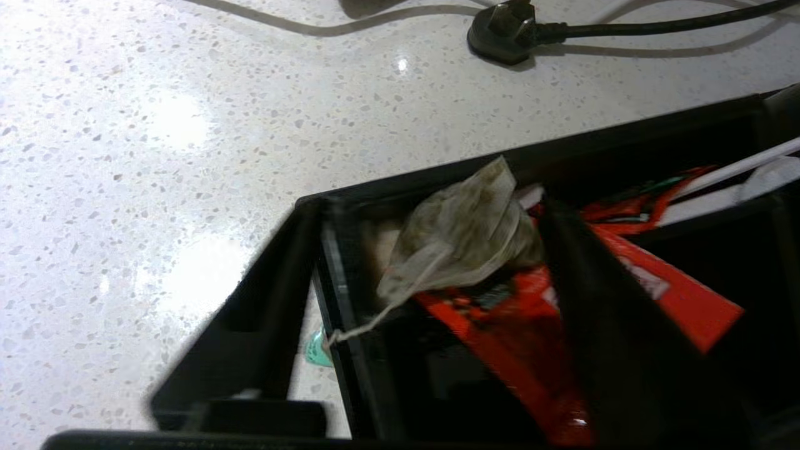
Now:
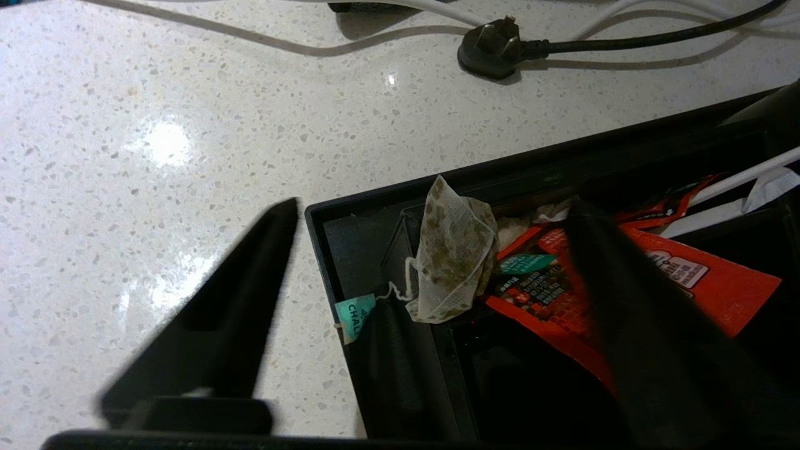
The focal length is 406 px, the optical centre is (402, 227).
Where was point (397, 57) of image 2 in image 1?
[402, 39]
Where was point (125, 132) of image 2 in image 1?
[109, 114]
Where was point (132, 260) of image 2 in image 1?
[113, 250]
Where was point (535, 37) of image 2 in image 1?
[552, 19]
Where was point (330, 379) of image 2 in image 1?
[318, 383]
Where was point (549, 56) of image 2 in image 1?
[566, 41]
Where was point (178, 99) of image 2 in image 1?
[166, 79]
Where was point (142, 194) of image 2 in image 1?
[125, 179]
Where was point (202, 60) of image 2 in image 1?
[193, 37]
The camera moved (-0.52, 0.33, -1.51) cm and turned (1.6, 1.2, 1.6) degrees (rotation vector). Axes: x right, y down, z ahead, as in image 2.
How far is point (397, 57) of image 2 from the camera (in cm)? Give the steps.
Match in image 1: (402, 39)
Lens distortion: small
With the camera's turn undone = (402, 39) rotated by (-1.6, -1.2, -1.6) degrees = (389, 53)
Parallax in x = 389 - 397 = -8 px, too small to triangulate
Depth by eye ≈ 25.9 cm
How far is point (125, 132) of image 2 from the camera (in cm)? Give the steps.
Match in image 1: (109, 114)
Lens distortion: small
With the camera's turn undone = (109, 114) rotated by (-1.6, -1.2, -1.6) degrees = (95, 133)
Parallax in x = 95 - 125 = -30 px
Pixels from centre = 95 - 402 = -307 px
Depth = (focal length · move right - pixels from centre · move ahead) / parallax = (406 · (-0.52) - (-307) · (-1.51)) / (-30) = (-211.12 - 463.57) / (-30) = -674.69 / (-30) = 22.5 cm
